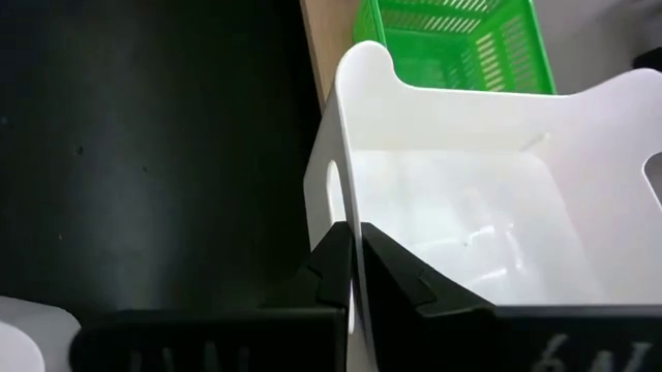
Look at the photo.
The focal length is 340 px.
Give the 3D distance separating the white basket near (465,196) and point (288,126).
Estimated: 15.7 centimeters.
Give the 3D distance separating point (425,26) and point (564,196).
Estimated: 19.2 centimeters.
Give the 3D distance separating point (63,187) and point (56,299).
Estimated: 7.3 centimeters.
